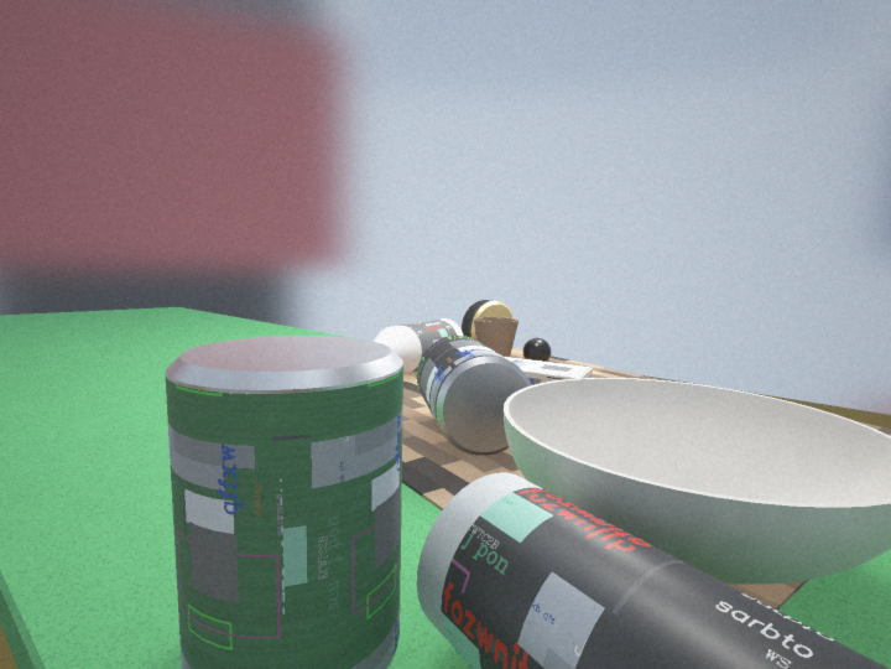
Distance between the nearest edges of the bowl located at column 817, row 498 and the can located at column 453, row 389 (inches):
0.9
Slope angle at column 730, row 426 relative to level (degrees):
64
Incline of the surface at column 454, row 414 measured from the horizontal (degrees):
90
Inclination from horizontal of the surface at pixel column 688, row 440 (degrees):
47
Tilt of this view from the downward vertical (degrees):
82
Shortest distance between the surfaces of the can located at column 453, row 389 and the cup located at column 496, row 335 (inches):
7.9
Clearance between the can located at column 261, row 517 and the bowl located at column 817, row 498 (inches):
2.6
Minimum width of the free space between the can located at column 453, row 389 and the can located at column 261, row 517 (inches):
5.5
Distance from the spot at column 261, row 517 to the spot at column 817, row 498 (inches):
10.9
